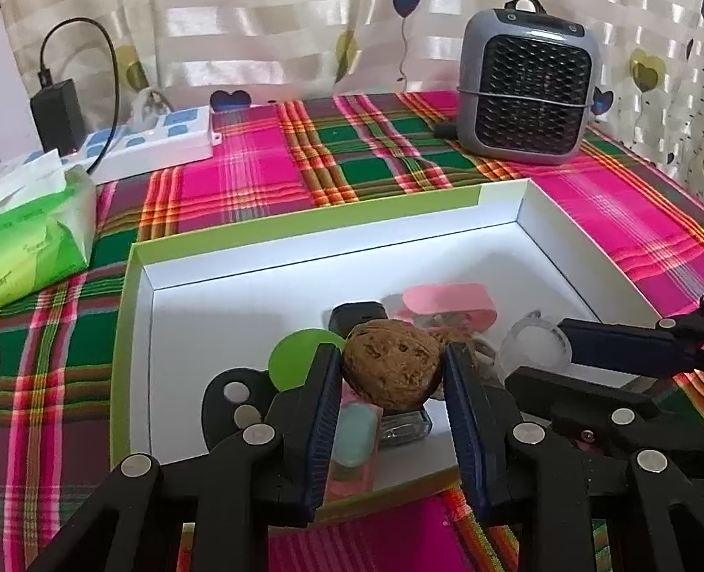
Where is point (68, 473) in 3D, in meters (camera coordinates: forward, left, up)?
(0.143, 0.132, -0.089)

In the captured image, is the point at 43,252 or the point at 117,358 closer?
the point at 117,358

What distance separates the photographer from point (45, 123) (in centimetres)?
27.9

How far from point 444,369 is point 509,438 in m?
0.039

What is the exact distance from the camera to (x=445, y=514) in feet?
0.457

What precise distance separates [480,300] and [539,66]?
0.214m

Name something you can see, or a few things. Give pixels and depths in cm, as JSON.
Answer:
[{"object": "walnut", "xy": [392, 364], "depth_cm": 11.1}]

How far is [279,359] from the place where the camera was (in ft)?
0.513

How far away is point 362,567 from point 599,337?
0.123m

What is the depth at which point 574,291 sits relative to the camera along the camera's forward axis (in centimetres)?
21.9

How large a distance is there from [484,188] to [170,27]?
33.8 cm

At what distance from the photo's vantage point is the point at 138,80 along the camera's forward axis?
35.9 cm

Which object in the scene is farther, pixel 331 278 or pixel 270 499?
pixel 331 278

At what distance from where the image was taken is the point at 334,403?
10.5 centimetres

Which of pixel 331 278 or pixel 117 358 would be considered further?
pixel 331 278

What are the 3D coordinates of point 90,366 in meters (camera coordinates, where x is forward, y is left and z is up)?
(0.184, 0.138, -0.045)

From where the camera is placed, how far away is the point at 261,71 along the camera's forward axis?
0.399m

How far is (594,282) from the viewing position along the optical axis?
0.202 metres
